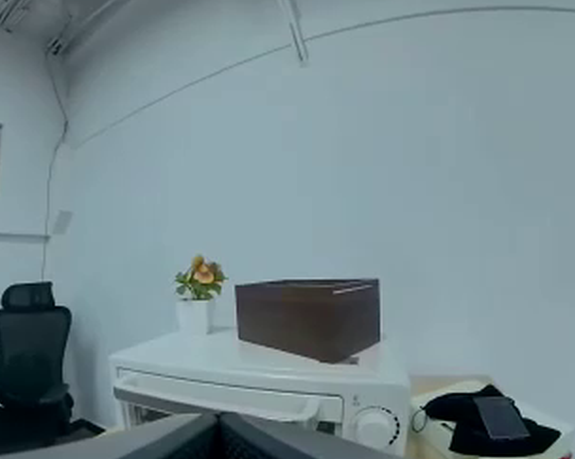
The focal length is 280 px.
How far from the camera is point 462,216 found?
97.5 centimetres

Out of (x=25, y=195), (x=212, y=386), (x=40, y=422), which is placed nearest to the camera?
(x=212, y=386)

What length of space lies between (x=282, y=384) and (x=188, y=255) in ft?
3.633

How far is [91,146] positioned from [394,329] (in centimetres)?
204.8

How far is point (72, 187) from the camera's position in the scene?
5.517ft

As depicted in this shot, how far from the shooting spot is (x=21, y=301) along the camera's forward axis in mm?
1177

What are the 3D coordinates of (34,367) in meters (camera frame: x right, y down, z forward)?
(-1.355, 0.724, 1.055)

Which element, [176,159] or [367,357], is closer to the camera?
[367,357]

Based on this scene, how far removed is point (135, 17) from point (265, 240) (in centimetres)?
184.6

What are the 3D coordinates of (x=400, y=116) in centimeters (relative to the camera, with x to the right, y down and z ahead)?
(42.9, -42.9, 108.0)

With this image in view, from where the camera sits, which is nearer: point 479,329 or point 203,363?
point 203,363

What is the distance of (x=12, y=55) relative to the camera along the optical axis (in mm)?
1380

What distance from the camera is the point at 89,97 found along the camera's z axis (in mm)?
1710

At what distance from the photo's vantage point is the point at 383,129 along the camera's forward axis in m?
1.096

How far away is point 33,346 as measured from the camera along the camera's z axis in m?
1.099

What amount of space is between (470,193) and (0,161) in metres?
2.508

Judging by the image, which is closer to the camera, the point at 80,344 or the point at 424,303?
the point at 424,303

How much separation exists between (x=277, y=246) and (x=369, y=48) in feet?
3.000

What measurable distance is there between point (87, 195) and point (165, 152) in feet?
2.322

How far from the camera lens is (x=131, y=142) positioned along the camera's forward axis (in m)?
1.522

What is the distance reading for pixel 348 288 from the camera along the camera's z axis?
37.3 cm

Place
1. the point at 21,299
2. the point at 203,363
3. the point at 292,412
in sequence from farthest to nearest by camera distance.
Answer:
1. the point at 21,299
2. the point at 203,363
3. the point at 292,412

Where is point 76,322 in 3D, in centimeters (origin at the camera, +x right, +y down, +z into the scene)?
(-142.6, 60.5, 154.2)
